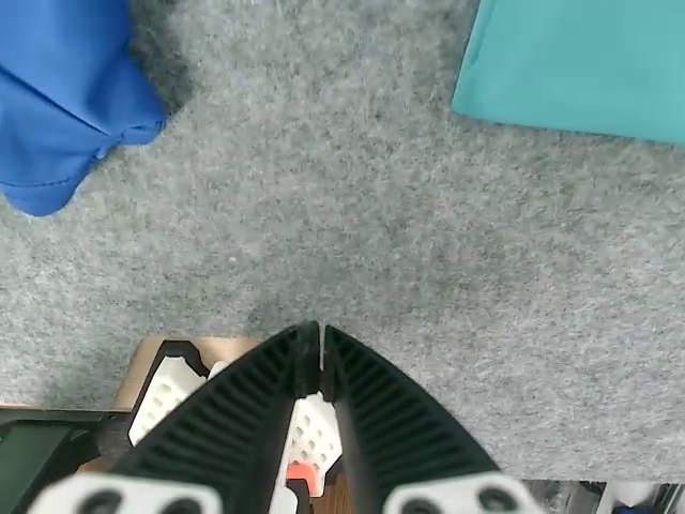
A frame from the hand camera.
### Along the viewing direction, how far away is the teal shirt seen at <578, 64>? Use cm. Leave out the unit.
16.0

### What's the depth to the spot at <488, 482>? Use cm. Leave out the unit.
7.7

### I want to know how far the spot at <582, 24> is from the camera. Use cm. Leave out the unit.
15.3

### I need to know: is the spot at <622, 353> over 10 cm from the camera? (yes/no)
Yes.

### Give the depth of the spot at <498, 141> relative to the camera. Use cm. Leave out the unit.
17.8

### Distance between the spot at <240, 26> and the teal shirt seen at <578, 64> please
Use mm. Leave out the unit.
114

